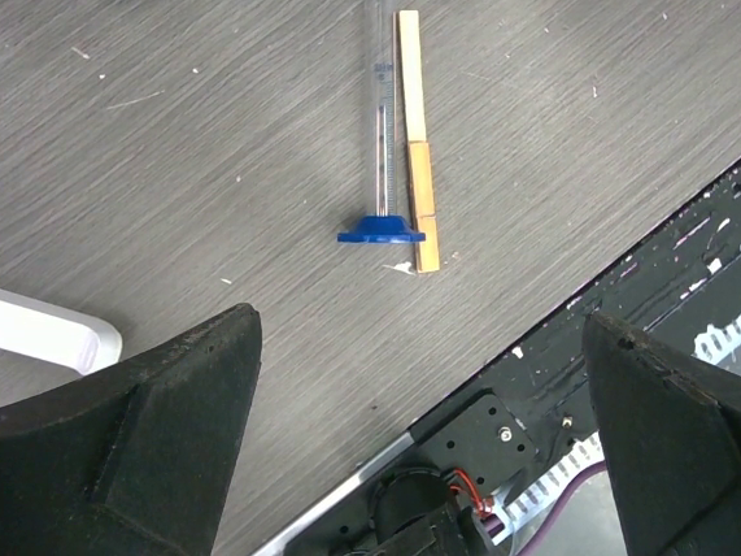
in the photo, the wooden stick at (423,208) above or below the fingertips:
above
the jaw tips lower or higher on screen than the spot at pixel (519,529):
higher
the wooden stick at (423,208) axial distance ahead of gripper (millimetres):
184
